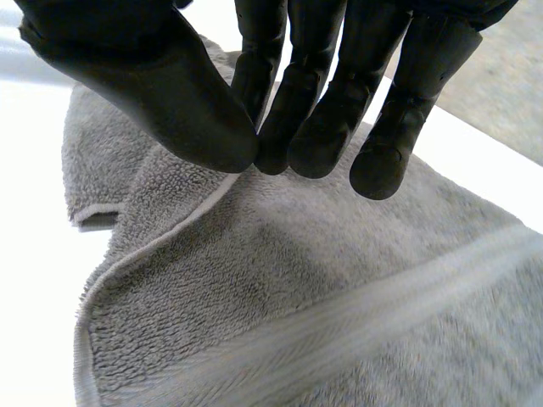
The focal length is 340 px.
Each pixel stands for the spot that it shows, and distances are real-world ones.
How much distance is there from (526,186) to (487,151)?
3.87 inches

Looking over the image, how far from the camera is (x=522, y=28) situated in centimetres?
59.0

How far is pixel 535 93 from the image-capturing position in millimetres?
586

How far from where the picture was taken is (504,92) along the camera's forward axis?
62.4 centimetres

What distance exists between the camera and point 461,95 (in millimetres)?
688

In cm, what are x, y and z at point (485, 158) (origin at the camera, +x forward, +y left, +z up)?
(55.5, -36.4, 7.0)

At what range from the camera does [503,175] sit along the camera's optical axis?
52.2cm

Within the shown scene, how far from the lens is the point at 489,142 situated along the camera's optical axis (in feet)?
2.054

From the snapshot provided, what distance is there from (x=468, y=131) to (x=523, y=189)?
192 mm

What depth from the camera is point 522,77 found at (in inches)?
23.57

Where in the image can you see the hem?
(147, 249)

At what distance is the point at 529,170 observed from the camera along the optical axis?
55.9cm

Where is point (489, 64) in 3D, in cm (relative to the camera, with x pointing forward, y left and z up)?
(63.8, -42.7, 26.2)
